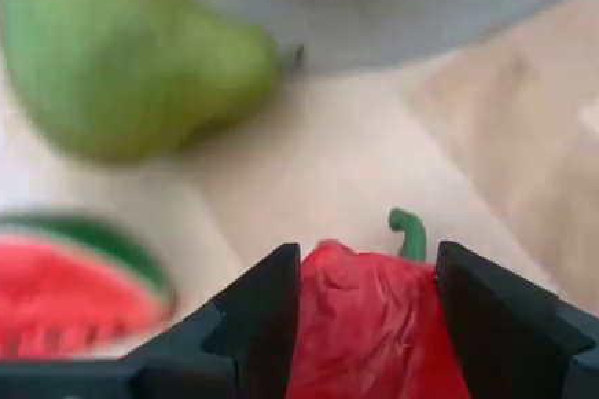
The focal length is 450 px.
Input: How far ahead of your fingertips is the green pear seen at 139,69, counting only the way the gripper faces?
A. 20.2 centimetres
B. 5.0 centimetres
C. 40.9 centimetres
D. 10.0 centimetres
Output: B
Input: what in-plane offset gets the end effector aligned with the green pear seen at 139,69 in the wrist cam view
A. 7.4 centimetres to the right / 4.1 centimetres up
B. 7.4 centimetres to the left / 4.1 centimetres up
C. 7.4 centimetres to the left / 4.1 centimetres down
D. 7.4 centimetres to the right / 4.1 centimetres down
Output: B
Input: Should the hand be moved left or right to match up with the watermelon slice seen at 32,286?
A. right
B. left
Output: B
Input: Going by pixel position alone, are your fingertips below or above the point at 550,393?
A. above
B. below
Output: A
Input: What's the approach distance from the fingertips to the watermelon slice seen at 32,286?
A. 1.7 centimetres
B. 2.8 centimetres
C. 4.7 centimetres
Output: C
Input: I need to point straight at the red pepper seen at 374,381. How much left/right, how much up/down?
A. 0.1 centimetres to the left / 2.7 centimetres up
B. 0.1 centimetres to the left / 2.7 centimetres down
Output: B
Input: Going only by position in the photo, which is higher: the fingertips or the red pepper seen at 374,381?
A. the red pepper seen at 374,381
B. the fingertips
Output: B
